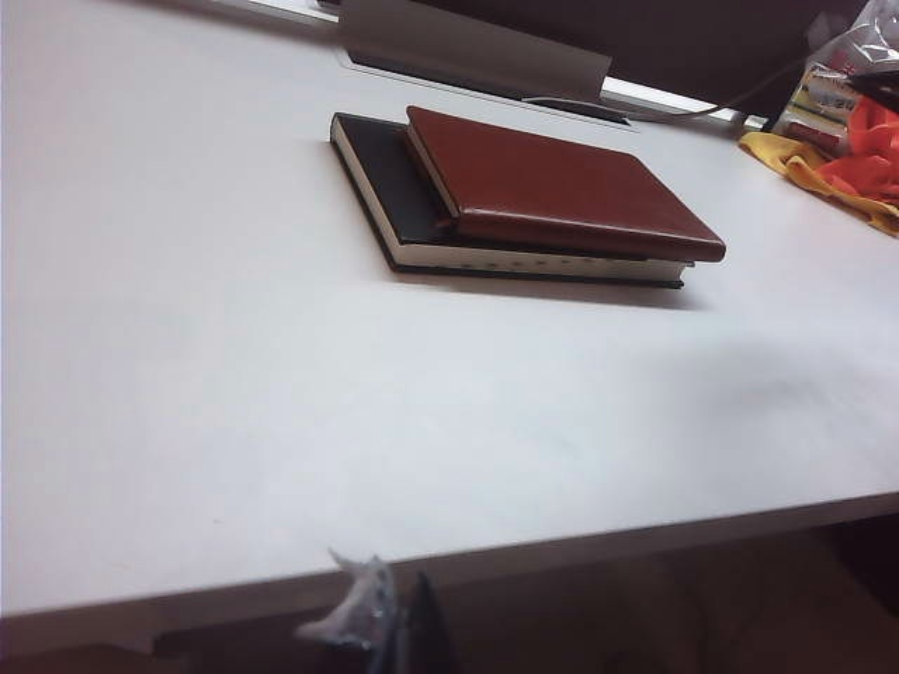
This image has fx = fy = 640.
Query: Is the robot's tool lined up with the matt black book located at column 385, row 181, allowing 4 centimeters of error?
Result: no
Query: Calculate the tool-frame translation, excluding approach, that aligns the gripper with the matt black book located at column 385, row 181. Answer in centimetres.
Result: The in-plane displacement from the gripper axis to the matt black book located at column 385, row 181 amounts to 4.3 centimeters to the left and 3.1 centimeters down.
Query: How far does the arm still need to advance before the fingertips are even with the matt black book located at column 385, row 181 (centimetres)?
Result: The remaining forward travel before the fingers are even with the matt black book located at column 385, row 181 is 34.3 centimeters.
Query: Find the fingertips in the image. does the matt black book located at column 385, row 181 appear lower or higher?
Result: In the image, the matt black book located at column 385, row 181 appears higher than the fingertips.
